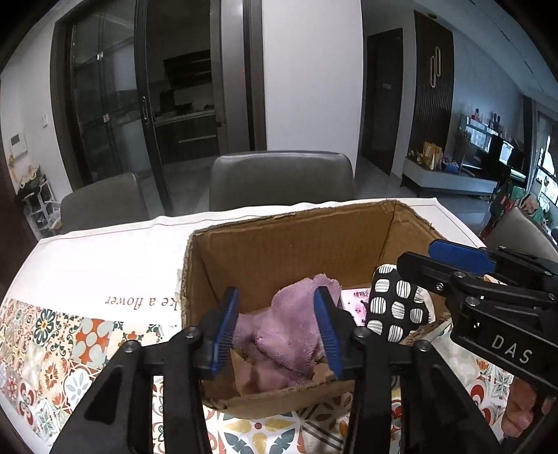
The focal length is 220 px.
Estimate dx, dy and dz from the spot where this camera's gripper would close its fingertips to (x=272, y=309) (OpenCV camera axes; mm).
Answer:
(-5, 51, 117)

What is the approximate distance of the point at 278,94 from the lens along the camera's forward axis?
0.980m

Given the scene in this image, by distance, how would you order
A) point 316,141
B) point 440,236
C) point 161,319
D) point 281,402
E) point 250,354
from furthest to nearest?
point 316,141, point 161,319, point 250,354, point 440,236, point 281,402

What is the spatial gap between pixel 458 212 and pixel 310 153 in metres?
2.330

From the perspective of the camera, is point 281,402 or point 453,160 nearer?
point 281,402

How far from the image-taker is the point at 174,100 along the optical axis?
2.581m

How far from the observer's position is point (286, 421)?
0.165 metres

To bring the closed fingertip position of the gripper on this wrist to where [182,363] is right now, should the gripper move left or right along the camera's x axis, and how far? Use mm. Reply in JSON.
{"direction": "left", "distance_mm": 31}

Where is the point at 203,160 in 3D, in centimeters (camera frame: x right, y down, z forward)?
(-109.5, -115.1, 293.8)

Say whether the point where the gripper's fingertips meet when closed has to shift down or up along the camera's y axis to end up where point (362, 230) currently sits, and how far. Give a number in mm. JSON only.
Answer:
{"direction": "up", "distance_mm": 43}

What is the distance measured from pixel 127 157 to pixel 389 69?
3028 mm

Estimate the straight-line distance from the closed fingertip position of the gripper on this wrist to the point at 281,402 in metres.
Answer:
0.068

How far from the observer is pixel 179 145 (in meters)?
2.745

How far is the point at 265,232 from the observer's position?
0.650ft

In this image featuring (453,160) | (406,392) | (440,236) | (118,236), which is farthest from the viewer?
(453,160)

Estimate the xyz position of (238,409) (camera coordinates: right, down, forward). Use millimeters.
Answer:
(-21, 92, 87)

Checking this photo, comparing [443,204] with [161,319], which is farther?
[443,204]

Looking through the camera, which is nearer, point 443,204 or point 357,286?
point 357,286

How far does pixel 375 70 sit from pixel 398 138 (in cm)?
116.2

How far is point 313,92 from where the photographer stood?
98.5 cm

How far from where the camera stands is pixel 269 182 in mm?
511

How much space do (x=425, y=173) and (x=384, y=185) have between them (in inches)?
22.99

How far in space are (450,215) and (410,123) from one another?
6.762 feet

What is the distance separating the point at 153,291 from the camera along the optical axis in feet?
1.004

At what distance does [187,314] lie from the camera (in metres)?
0.117

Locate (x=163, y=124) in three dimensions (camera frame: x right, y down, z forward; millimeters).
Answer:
(-1641, -1630, 2484)

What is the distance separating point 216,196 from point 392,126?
267.5 cm
